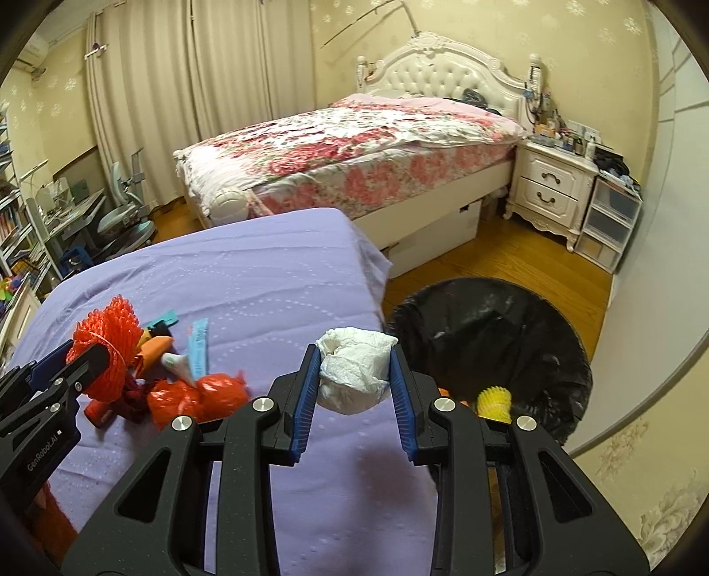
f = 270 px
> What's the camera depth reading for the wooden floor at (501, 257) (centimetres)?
roughly 129.9 centimeters
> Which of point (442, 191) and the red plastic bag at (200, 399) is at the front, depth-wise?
the red plastic bag at (200, 399)
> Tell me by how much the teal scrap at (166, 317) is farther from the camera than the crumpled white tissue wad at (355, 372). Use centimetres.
roughly 14.9 centimeters
